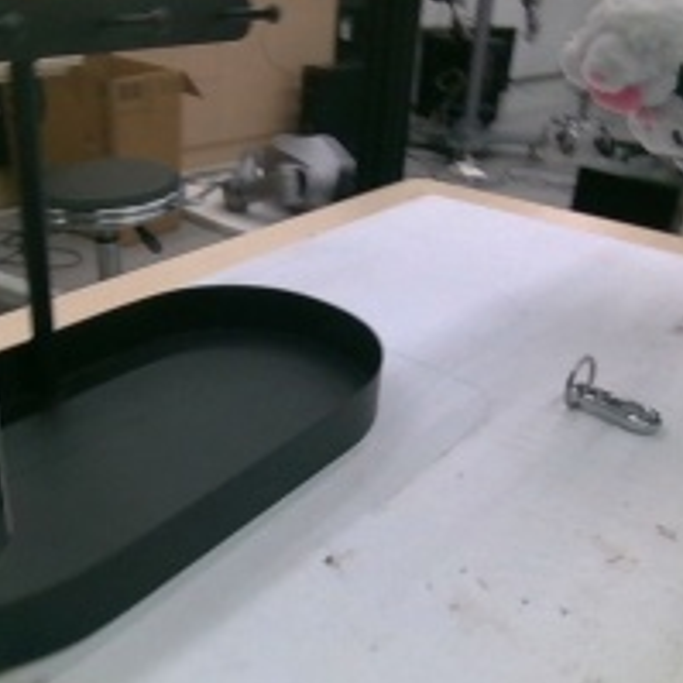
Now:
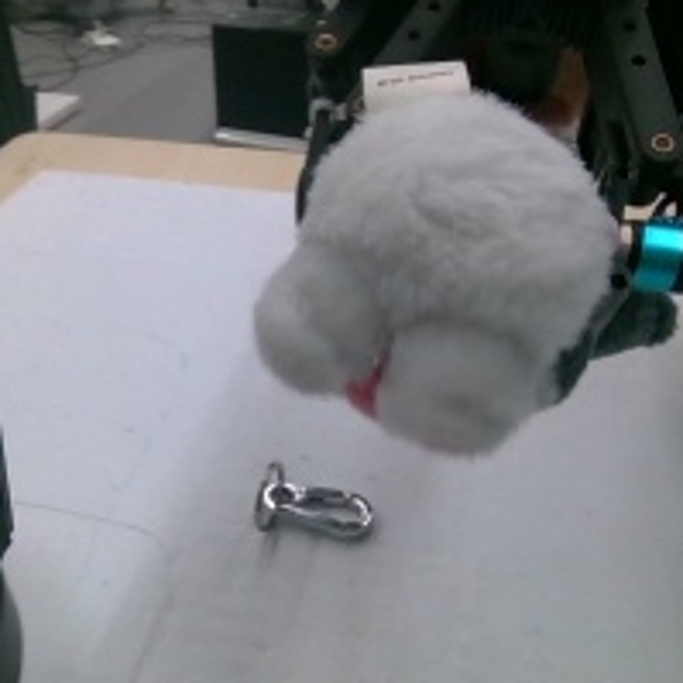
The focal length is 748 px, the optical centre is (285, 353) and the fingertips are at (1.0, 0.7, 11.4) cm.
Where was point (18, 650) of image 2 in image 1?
[376, 408]
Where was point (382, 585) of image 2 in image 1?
[657, 461]
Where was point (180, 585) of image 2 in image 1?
[494, 416]
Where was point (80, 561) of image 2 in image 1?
[423, 386]
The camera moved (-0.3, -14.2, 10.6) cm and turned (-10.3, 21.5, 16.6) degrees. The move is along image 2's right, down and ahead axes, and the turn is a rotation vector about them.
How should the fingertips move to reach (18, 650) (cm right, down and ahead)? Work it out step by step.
Same point in image 1: (376, 408)
Lens distortion: small
Without the rotation = (376, 408) rotated by (10.3, -21.5, -16.6) degrees = (86, 286)
Disparity in y = 286 - 650 = -364 px
Pixels from centre = 286 - 353 = -67 px
Depth = (focal length × move down - pixels from centre × move ahead) / disparity = (748 × (-14.2) - (-67) × 10.6) / (-364) = (-10621.6 - (-710.2)) / (-364) = -9911.4 / (-364) = 27.2 cm
Right of the camera = (x - centre x) × depth / focal length = (18 - 285) × 27.2 / 748 = -9.7 cm
Down from the camera = (y - centre y) × depth / focal length = (650 - 353) × 27.2 / 748 = 10.8 cm
Offset = (right, down, depth) - fingertips = (-9.7, 10.8, 27.2) - (1.0, 0.7, 11.4) = (-10.7, 10.1, 15.8) cm
Between the fingers? no
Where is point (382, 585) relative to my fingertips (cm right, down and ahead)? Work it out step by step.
Same point in image 1: (657, 461)
Lens distortion: small
Without the rotation = (657, 461) rotated by (10.3, -21.5, -16.6) degrees = (347, 261)
Disparity in y = 261 - 585 = -324 px
Pixels from centre = 261 - 353 = -92 px
Depth = (focal length × move down - pixels from centre × move ahead) / disparity = (748 × (-14.2) - (-92) × 10.6) / (-324) = (-10621.6 - (-975.2)) / (-324) = -9646.4 / (-324) = 29.8 cm
Right of the camera = (x - centre x) × depth / focal length = (382 - 285) × 29.8 / 748 = 3.9 cm
Down from the camera = (y - centre y) × depth / focal length = (585 - 353) × 29.8 / 748 = 9.2 cm
Offset = (right, down, depth) - fingertips = (3.9, 9.2, 29.8) - (1.0, 0.7, 11.4) = (2.9, 8.5, 18.4) cm
Between the fingers? no
